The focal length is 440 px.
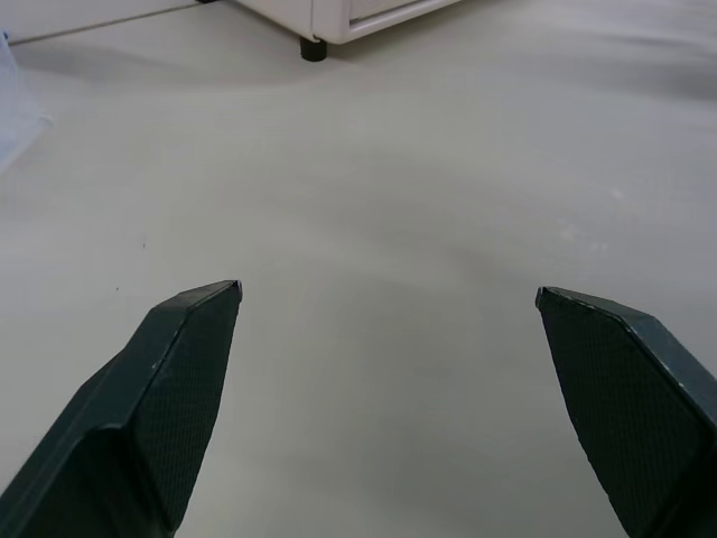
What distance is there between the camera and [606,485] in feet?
0.238

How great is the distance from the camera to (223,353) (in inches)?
3.53

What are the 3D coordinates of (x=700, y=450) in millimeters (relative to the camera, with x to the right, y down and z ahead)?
(44, 23, 56)

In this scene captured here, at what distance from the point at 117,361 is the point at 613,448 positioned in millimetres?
78

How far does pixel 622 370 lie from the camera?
0.230 ft

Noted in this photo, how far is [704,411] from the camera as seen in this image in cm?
5.7

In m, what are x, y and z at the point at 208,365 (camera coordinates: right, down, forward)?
(-0.027, 0.017, 0.080)

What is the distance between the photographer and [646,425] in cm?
6.5

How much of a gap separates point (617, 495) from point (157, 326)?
78mm

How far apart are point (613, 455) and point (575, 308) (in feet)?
0.089

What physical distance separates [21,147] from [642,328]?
311 millimetres

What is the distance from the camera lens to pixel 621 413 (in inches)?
2.75

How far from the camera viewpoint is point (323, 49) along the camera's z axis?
0.322 metres

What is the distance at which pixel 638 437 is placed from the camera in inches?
2.60

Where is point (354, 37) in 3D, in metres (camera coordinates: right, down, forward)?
(-0.003, -0.157, 0.295)

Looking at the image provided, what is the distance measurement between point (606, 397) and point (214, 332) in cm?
7.0

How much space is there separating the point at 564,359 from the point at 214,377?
69 mm

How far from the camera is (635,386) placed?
67 millimetres
